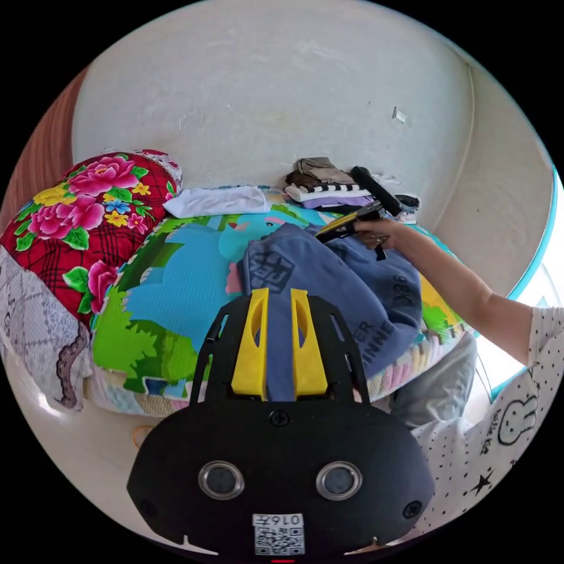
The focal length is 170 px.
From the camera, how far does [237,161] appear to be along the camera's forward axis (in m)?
0.710

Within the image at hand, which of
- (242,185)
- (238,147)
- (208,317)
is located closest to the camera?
(208,317)

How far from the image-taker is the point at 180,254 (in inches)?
14.08

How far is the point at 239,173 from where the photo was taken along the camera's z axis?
76.2cm

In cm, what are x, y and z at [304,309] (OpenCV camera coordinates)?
(1.2, 1.3, 10.0)

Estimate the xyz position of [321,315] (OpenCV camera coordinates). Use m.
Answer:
(0.022, 0.016, 0.096)

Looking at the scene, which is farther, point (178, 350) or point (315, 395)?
point (178, 350)

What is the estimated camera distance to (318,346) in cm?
7.8

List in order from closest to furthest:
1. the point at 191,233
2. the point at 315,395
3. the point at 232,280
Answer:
the point at 315,395 < the point at 232,280 < the point at 191,233

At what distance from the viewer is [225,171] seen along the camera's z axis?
0.733 meters

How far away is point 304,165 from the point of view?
2.502 ft

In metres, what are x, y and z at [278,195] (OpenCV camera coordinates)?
(-0.028, -0.482, 0.782)

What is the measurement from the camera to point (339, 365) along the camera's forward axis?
0.069 m

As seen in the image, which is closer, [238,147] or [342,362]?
[342,362]

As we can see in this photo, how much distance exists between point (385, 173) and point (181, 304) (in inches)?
52.44

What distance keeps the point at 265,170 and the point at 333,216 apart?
1.581ft

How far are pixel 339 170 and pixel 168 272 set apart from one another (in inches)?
36.02

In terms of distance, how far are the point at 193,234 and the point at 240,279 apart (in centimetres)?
25.0

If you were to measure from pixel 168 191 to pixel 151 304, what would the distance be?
512 millimetres

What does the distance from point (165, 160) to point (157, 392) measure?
34.81 inches

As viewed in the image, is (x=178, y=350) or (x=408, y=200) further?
(x=408, y=200)

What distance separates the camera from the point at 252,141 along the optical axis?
0.641 m

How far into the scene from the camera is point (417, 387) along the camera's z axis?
0.370 meters
